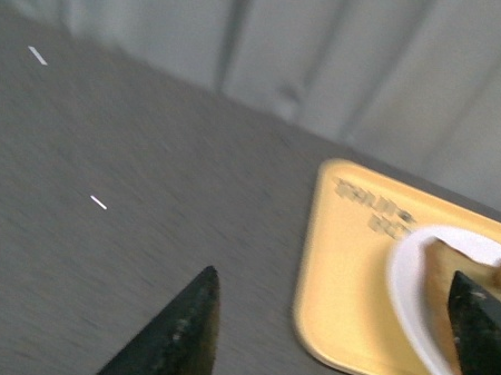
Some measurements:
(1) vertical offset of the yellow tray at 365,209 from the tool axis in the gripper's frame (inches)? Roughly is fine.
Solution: The up/down offset of the yellow tray at 365,209 from the tool axis, in the tool frame, is 7 inches down.
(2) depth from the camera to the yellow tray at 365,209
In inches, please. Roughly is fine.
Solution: Approximately 18 inches.
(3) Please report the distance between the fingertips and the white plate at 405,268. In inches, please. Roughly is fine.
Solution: Distance is 11 inches.
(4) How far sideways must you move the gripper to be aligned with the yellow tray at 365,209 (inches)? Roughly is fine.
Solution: 3 inches to the right or so.
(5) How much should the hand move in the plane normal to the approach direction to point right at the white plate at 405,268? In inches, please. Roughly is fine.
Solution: It's 3 inches to the right and 6 inches down in the gripper's frame.
